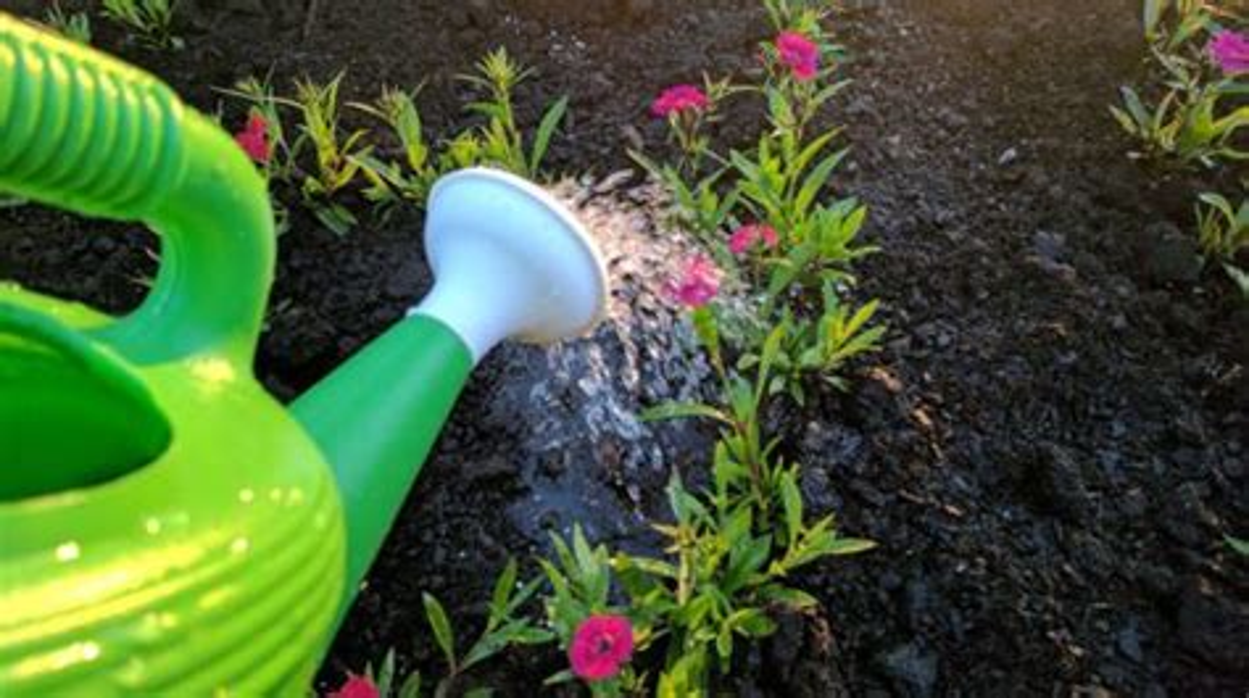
**What's the actual width across the white sprinkler head? I need it in inches.**
3.5 inches.

**How far away from the viewer does the watering can spout sit? I need it in inches.**
36.5 inches.

**Guess how far the white sprinkler head is from the lens. I need it in inches.**
37.2 inches.

